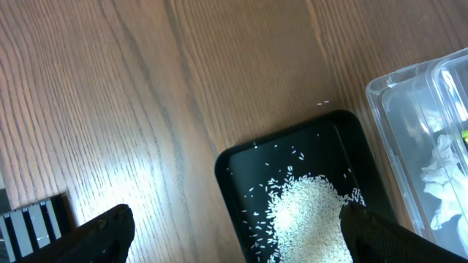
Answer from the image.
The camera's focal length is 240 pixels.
**Question:** How far ahead along the tool axis is the black tray seen at (327, 138) from the TCP? (in centimetres) Just the number.
**Answer:** 21.5

**Question:** State the lateral offset of the black tray seen at (327, 138) with respect to the gripper tips. (in centimetres)
**Answer:** right: 12.5

